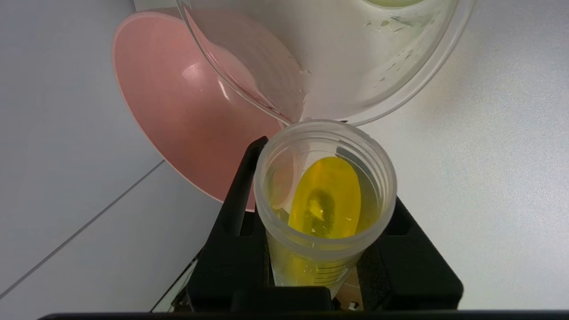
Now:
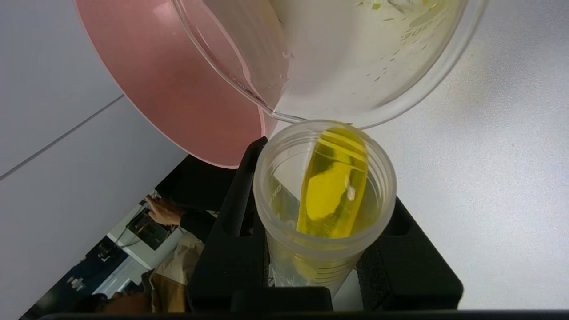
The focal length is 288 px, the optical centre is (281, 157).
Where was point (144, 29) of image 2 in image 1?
[175, 90]
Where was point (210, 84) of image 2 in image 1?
[238, 131]
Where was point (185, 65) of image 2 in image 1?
[214, 117]
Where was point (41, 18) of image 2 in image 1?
[91, 98]
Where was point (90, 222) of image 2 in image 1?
[137, 294]
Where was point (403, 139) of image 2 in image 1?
[443, 150]
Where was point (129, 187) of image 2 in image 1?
[172, 254]
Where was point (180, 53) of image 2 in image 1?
[208, 107]
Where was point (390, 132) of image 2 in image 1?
[427, 146]
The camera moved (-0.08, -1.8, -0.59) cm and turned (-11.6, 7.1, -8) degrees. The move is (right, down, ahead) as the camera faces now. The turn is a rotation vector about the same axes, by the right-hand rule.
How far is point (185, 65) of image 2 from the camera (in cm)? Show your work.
In image 1: (214, 117)
Lens distortion: small
With the camera's turn undone = (214, 117) rotated by (11.6, -7.1, 8) degrees = (181, 40)
Shift in y = 40 - 65 = -25 px
Pixels from centre = 40 - 157 = -117 px
Depth = (focal length · move down - pixels from centre · move ahead) / shift = (288 · (-1.8) - (-117) · (-0.59)) / (-25) = (-518.4 - 69.03) / (-25) = -587.43 / (-25) = 23.5 cm
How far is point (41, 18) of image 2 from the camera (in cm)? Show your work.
In image 1: (91, 98)
Lens distortion: small
With the camera's turn undone = (91, 98) rotated by (11.6, -7.1, 8) degrees = (33, -10)
Shift in y = -10 - 18 = -28 px
Pixels from centre = -10 - 157 = -167 px
Depth = (focal length · move down - pixels from centre · move ahead) / shift = (288 · (-1.8) - (-167) · (-0.59)) / (-28) = (-518.4 - 98.53) / (-28) = -616.93 / (-28) = 22.0 cm
